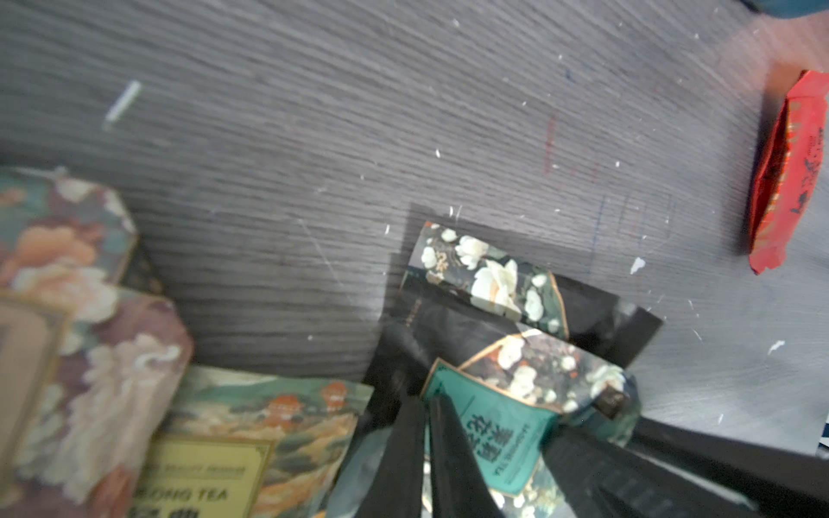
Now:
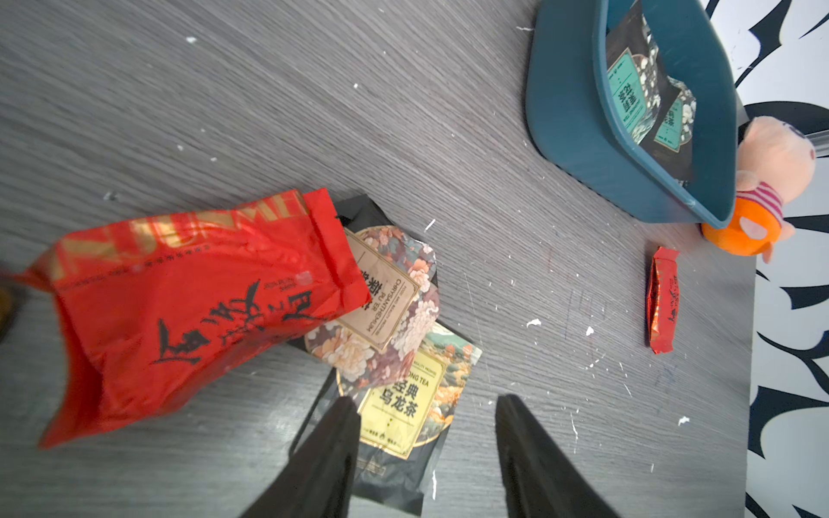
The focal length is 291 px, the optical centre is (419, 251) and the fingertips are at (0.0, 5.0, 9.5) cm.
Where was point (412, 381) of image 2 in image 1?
[174, 505]
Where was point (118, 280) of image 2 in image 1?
out of view
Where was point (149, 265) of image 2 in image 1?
out of view
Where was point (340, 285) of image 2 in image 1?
out of view
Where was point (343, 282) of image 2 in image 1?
out of view
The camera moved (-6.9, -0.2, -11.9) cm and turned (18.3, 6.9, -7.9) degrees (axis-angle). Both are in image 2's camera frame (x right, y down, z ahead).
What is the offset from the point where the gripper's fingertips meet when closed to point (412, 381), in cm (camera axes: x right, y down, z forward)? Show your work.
In image 1: (174, 505)
Lens distortion: small
Corrected for the turn = (174, 505) rotated by (-18.3, -6.9, 7.9) degrees = (-115, 749)
Shift in x = -115 − 412 = -527 px
Pixels from centre = -115 − 419 = -534 px
Depth = (focal length × move right − pixels from centre × move ahead) / shift = (291 × (-6.9) − (-534) × (-11.9)) / (-527) = (-2007.9 − 6354.6) / (-527) = -8362.5 / (-527) = 15.9 cm
Right of the camera ≈ -0.4 cm
Down from the camera ≈ 6.7 cm
Offset = (right, down, depth) − fingertips = (-0.4, 6.7, 15.9) − (0.0, 5.0, 9.5) = (-0.4, 1.7, 6.4) cm
Is that point where the fingertips would close? no
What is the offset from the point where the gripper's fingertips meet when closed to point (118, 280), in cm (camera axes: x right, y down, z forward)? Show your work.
In image 1: out of view, so can't triangulate
Estimated depth ≈ 8.6 cm
Right of the camera = (x − centre x) × depth / focal length = (118 − 419) × 8.6 / 291 = -8.9 cm
Down from the camera = (y − centre y) × depth / focal length = (280 − 251) × 8.6 / 291 = 0.9 cm
Offset = (right, down, depth) − fingertips = (-8.9, 0.9, 8.6) − (0.0, 5.0, 9.5) = (-8.9, -4.1, -0.9) cm
Is that point where the fingertips would close? no
